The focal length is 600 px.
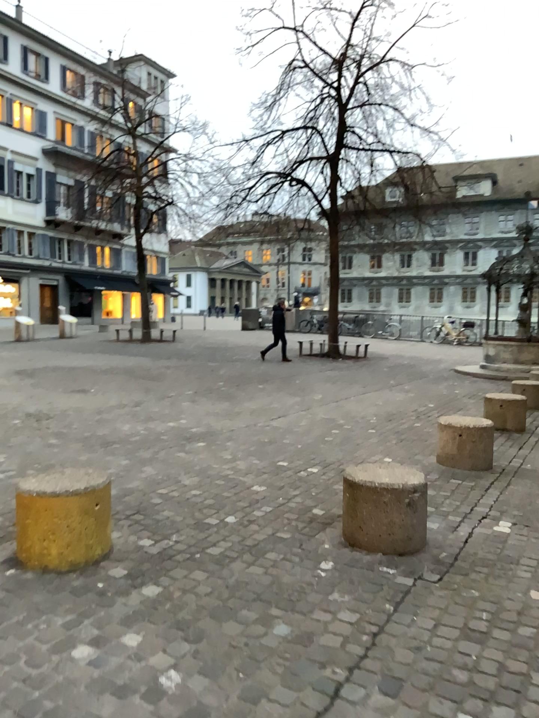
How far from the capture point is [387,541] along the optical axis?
3352 millimetres

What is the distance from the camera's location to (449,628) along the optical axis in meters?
2.59

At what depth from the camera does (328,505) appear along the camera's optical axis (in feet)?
13.7

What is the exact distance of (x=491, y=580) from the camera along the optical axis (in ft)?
10.1

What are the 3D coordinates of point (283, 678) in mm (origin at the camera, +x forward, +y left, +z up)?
(2234, -57, -1222)

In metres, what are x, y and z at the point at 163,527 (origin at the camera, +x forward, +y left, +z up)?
(3.70, 0.65, -1.09)

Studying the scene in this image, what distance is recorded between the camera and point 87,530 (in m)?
3.10

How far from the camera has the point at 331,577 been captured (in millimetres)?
3068

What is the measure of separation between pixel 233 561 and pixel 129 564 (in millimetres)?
551

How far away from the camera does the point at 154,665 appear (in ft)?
7.59

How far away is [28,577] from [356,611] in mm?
1628

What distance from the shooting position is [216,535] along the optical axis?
3.59m

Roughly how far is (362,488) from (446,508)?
3.77 feet

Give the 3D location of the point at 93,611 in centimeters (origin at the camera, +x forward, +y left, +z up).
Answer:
(269, 79, -117)

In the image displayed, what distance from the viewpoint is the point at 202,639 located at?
2.50m
